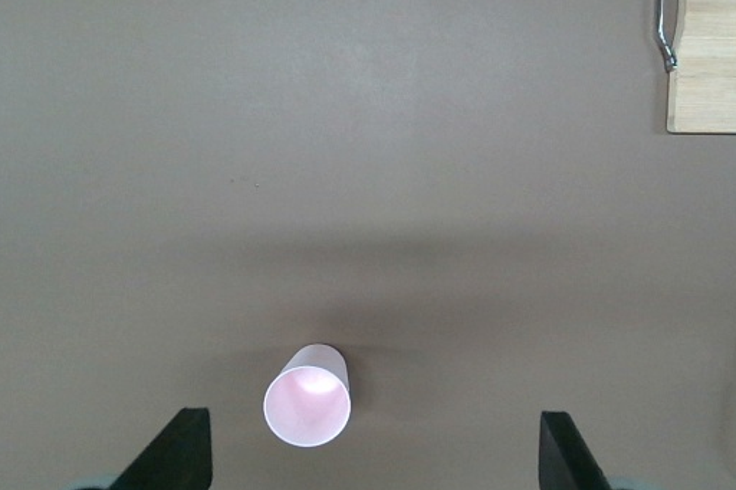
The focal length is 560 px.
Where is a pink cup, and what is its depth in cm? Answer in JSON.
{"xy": [308, 400], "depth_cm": 55.8}
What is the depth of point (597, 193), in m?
0.559
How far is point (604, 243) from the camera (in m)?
0.567
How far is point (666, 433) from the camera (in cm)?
59.9
